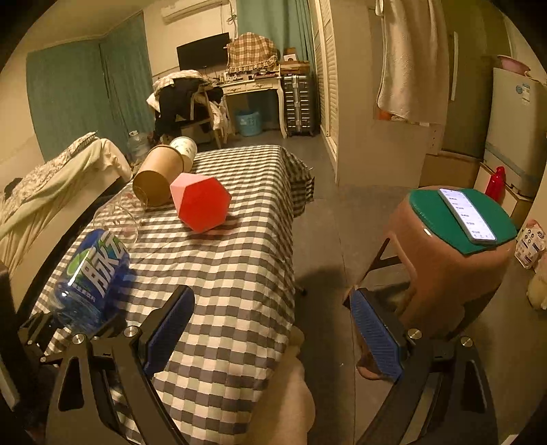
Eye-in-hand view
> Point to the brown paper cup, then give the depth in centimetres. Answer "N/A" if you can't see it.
(157, 178), 30 centimeters
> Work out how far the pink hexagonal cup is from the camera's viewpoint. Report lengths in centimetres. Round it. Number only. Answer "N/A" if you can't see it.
23
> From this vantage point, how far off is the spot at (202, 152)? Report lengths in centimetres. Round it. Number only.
52
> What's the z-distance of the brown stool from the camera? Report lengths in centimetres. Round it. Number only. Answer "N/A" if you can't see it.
25
